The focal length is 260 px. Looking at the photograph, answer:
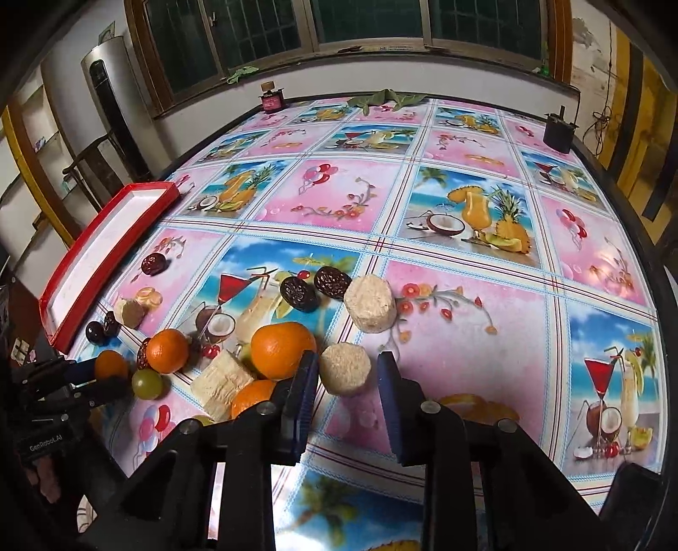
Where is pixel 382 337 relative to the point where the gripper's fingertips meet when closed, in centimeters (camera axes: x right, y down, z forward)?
(2.1, -0.8, 2.9)

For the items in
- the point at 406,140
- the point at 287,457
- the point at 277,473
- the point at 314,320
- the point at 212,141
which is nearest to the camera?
the point at 287,457

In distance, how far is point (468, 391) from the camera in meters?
0.129

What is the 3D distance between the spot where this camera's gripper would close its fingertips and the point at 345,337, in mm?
34

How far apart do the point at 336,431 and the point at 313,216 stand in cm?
18.4

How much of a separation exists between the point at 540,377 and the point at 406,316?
0.326 feet

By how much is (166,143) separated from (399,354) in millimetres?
2429

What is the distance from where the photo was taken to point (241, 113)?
1.277 m

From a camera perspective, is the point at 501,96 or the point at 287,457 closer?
the point at 287,457

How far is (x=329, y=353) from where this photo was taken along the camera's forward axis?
0.119 meters

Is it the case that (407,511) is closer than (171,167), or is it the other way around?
(407,511)

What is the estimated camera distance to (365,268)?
191 mm

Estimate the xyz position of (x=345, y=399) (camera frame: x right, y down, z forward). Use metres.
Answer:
(0.000, 0.061, 0.138)

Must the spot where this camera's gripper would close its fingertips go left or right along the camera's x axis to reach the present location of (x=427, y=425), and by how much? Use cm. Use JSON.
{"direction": "right", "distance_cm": 2.4}

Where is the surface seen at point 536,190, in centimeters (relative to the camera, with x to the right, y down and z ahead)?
(22.4, -11.9, 22.9)

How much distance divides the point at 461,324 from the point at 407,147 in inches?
10.26

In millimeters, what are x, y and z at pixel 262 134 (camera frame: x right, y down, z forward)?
(-167, -314, 435)

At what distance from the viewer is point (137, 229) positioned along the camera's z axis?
10.33 inches

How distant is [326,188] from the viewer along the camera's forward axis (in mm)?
262

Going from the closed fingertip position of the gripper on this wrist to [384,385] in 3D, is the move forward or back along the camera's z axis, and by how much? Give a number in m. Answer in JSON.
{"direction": "back", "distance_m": 0.032}

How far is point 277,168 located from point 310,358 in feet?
0.965

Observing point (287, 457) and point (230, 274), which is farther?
point (230, 274)

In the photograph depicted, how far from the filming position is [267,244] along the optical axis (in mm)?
223

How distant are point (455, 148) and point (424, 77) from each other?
40.57 inches

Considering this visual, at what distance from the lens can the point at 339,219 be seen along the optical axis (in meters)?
0.228

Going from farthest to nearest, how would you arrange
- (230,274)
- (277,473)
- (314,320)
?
(230,274) > (314,320) > (277,473)

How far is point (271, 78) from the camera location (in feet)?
3.476
